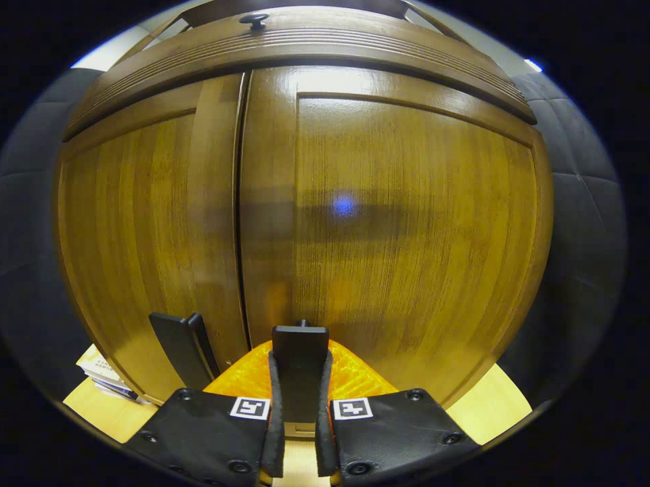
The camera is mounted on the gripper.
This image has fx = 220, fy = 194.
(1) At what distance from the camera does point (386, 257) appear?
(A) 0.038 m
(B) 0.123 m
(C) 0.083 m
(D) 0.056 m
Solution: (B) 0.123 m
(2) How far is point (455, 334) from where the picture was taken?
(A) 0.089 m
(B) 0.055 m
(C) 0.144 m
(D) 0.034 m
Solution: (C) 0.144 m
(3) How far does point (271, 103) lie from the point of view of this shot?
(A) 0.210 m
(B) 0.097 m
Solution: (B) 0.097 m
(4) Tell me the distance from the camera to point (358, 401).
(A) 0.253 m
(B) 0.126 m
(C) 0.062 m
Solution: (C) 0.062 m
